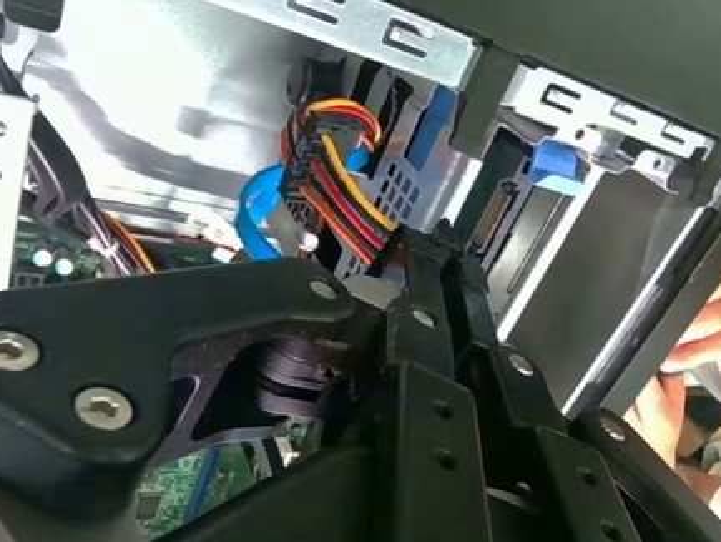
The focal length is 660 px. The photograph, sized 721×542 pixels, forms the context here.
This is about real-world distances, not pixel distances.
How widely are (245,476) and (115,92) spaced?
0.679 feet

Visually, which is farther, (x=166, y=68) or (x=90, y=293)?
(x=166, y=68)

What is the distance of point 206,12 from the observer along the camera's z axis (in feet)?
0.949

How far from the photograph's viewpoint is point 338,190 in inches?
6.71

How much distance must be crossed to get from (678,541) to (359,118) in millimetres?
161

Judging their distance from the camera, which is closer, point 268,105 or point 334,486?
point 334,486

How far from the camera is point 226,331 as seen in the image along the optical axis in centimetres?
9.2

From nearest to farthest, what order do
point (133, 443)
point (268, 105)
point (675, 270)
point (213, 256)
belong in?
point (133, 443) → point (675, 270) → point (213, 256) → point (268, 105)

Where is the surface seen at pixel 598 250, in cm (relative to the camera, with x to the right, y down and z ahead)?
(9.6, -0.8, 26.3)

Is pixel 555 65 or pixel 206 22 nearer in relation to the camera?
pixel 555 65

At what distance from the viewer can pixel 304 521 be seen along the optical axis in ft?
0.234

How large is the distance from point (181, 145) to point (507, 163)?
6.96 inches

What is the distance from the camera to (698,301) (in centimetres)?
23.0

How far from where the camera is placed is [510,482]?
0.333 feet

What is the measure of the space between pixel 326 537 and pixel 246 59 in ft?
0.886

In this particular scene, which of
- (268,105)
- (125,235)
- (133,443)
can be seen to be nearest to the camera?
(133,443)

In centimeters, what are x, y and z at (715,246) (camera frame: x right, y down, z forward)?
(11.9, -0.8, 21.6)

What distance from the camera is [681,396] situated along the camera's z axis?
0.535 metres

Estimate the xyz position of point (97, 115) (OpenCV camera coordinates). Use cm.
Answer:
(-11.5, -6.8, 29.7)

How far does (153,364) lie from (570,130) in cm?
14.7

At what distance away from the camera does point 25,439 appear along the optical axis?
6.4 cm

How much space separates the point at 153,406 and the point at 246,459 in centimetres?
30.9

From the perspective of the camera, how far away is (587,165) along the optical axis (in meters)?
0.204
